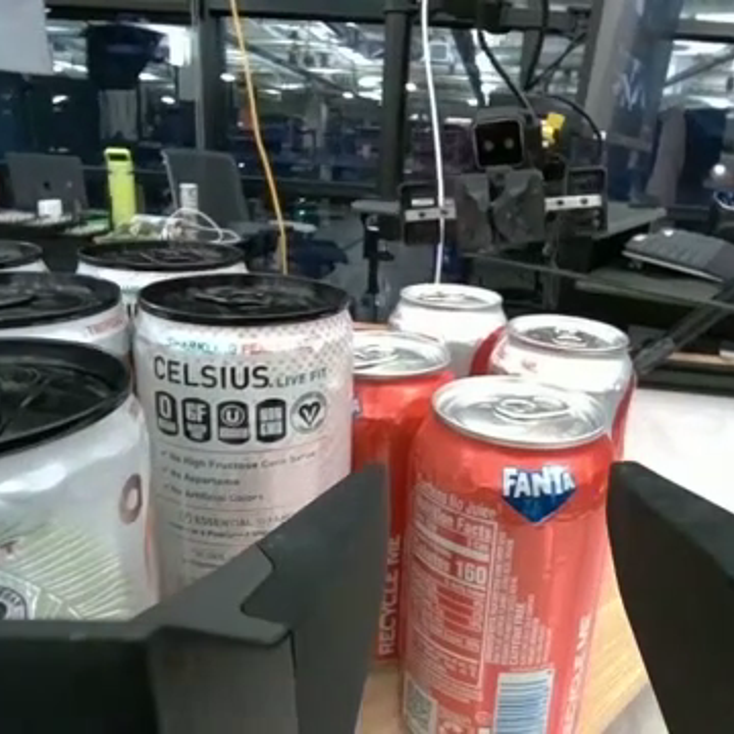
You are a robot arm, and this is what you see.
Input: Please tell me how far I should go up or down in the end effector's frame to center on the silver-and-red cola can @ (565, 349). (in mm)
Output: The up/down move of the end effector in its own frame that lines it up with the silver-and-red cola can @ (565, 349) is 28 mm down.
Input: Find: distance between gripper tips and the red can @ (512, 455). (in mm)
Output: 72 mm from the fingertips.
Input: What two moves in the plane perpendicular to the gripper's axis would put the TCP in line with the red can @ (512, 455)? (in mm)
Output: The sideways and vertical offset from the gripper's axis to the red can @ (512, 455) is 11 mm to the right and 27 mm down.
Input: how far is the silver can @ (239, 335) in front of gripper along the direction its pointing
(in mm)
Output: 51 mm more.
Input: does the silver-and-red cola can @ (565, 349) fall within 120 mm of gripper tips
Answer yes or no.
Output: No.
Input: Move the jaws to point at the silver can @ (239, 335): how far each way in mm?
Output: Just 56 mm to the left and 11 mm up.
